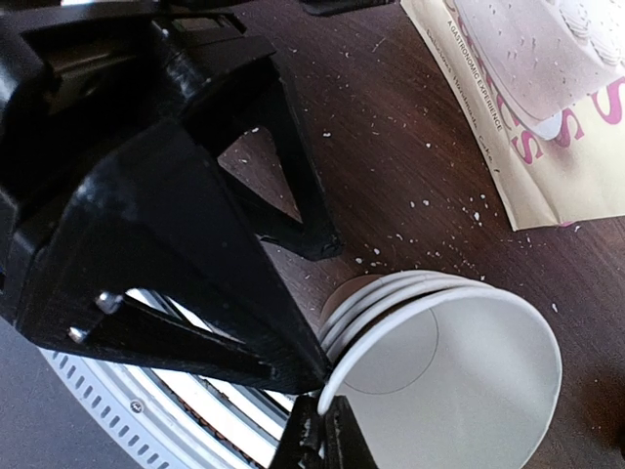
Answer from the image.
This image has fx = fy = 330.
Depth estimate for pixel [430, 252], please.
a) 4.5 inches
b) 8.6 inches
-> b
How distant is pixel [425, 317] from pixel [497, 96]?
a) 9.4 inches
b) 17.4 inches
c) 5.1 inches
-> c
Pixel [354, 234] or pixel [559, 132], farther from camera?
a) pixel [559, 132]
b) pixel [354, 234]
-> b
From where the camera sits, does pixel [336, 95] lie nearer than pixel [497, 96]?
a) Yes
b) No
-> b
